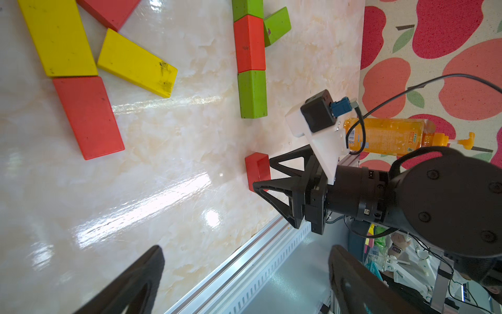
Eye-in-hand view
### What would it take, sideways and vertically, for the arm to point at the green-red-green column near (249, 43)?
0.3cm right, 10.5cm up.

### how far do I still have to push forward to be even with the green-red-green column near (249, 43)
20.1cm.

